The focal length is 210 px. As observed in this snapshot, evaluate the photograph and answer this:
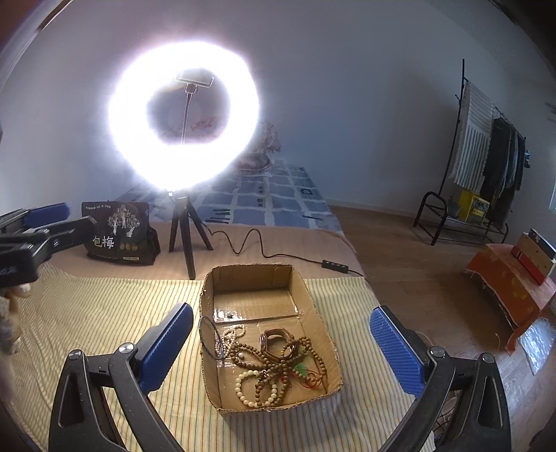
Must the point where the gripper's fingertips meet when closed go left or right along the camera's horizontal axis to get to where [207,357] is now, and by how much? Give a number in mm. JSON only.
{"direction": "left", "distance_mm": 100}

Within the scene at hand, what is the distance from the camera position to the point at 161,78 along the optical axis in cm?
25.7

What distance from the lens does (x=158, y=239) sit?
55.1 centimetres

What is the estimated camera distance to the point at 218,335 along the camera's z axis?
0.32 m

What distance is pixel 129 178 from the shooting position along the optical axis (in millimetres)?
900

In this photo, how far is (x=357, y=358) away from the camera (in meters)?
0.32

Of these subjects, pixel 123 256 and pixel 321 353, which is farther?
pixel 123 256

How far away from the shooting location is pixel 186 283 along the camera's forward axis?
42.0 centimetres

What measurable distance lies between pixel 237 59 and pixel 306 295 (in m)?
0.44

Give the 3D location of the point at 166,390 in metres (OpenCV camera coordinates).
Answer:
(-0.166, 0.220, 0.227)

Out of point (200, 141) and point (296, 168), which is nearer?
point (200, 141)

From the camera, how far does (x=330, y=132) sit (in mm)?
1516

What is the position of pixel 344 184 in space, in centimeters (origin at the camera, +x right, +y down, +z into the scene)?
(56.2, -49.3, 176.0)

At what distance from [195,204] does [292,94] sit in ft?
3.93

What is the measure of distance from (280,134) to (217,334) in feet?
5.10

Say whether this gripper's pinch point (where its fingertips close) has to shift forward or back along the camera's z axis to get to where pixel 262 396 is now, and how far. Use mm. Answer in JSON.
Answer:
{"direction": "forward", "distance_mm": 114}

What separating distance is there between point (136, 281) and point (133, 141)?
29.4 cm

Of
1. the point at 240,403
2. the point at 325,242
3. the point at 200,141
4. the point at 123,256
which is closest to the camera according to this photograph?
the point at 240,403

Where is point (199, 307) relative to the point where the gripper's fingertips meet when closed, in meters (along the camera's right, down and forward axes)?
(-0.123, 0.065, 0.174)

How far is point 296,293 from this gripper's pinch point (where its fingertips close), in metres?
0.28

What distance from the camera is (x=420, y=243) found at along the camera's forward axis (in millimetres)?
1441

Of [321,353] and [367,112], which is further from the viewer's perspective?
[367,112]

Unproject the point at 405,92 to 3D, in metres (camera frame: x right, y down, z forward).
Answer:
(1.084, -1.278, 1.264)

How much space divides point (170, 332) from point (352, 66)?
1.91 metres

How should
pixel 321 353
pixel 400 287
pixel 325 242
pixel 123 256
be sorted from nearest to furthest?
pixel 321 353 → pixel 123 256 → pixel 325 242 → pixel 400 287

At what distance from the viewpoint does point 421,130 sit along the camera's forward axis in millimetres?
1442

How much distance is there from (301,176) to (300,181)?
12.3cm
